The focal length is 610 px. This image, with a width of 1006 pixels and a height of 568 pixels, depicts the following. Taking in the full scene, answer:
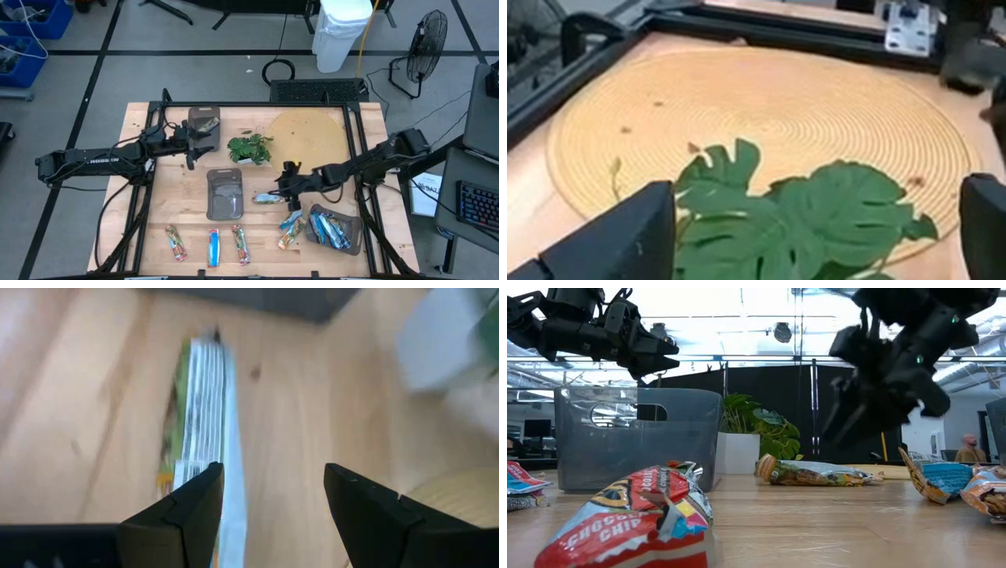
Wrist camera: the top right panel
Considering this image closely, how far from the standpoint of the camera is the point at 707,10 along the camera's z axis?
2.530ft

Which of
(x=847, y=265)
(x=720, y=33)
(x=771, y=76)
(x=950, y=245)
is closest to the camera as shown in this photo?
(x=847, y=265)

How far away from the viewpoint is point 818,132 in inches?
21.52

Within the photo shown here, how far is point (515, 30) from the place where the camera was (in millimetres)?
1880

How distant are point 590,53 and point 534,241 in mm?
274

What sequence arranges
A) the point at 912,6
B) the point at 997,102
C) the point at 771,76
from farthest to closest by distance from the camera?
the point at 912,6 > the point at 771,76 > the point at 997,102

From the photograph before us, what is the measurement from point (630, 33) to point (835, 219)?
0.51 metres

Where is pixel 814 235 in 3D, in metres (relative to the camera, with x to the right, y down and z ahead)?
(0.021, 0.035, 0.227)

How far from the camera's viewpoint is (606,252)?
0.253ft

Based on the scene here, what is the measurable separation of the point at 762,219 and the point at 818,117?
0.35 meters

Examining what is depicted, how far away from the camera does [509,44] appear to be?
1903mm

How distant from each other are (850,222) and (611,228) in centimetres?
15.7

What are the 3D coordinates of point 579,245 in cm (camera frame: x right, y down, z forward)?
(-2.3, 1.3, 8.0)

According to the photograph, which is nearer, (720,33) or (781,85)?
(781,85)

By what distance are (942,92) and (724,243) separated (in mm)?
465

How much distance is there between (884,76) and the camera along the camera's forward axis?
2.155 feet

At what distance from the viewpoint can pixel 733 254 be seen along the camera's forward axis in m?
0.22

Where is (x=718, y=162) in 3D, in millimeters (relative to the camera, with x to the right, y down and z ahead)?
(-19, 11, 313)

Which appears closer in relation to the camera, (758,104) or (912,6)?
(758,104)

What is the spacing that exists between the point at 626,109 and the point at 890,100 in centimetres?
25.7

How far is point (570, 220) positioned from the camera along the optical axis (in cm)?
42.9

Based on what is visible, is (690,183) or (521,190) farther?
(521,190)

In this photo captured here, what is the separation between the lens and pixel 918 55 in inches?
26.68
